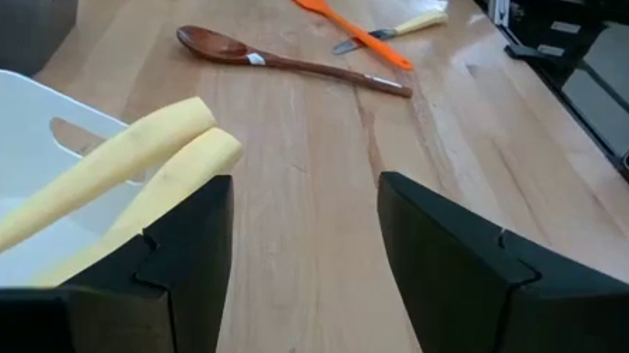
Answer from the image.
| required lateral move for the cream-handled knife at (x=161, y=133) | left |
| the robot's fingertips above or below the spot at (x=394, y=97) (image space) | below |
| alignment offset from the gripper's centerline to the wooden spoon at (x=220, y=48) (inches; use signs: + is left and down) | +1.9, +1.4 |
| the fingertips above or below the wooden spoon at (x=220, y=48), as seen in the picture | below |
